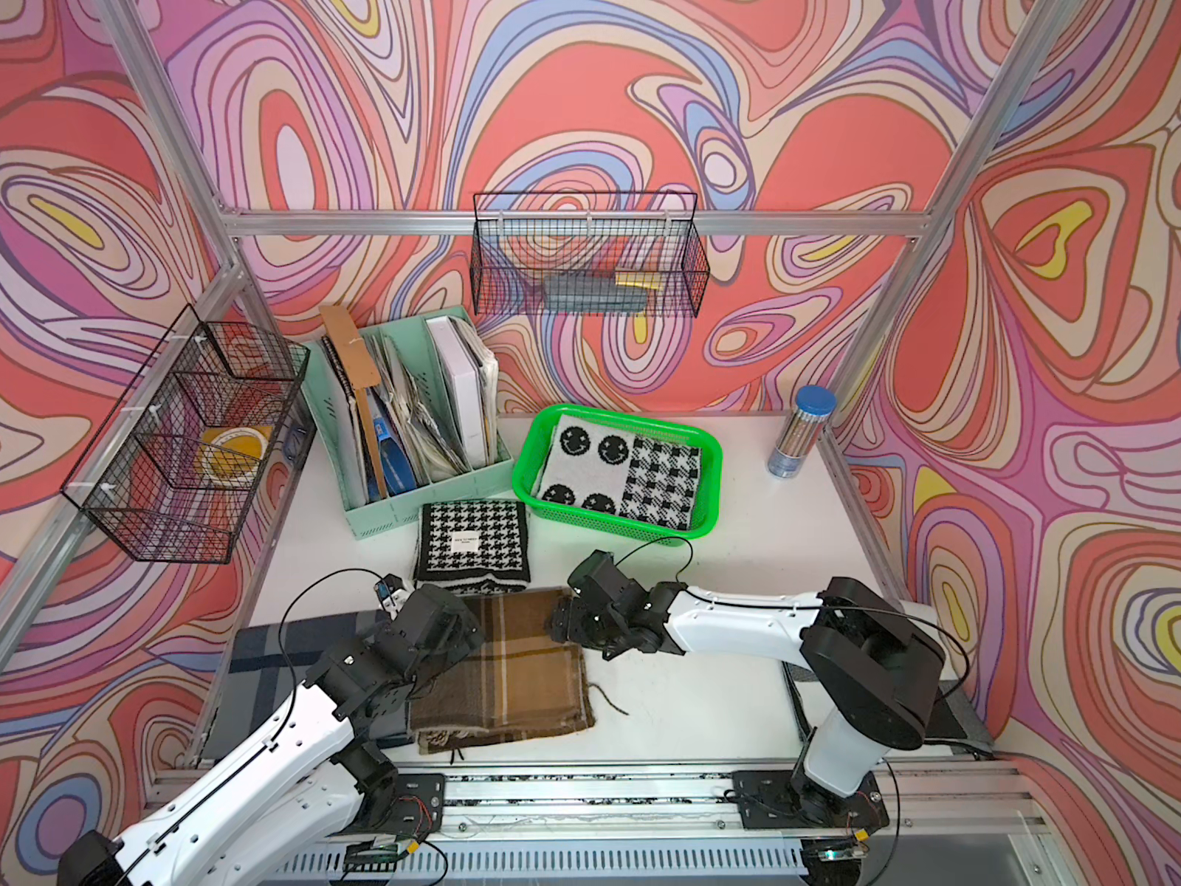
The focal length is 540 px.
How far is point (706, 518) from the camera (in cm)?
95.1
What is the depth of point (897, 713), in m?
0.448
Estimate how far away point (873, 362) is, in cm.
110.1
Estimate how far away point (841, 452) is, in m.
1.221
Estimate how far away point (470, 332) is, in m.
1.001
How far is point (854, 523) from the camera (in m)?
1.065
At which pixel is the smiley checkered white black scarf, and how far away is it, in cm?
(596, 466), 108.0 cm
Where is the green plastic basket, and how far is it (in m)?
(639, 475), 1.057 m
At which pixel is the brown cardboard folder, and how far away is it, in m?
(365, 376), 0.814 m
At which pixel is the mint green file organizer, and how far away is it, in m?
(410, 412), 0.928 m
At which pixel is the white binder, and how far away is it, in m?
(460, 359), 0.953 m
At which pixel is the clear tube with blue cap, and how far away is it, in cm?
(814, 404), 98.1 cm
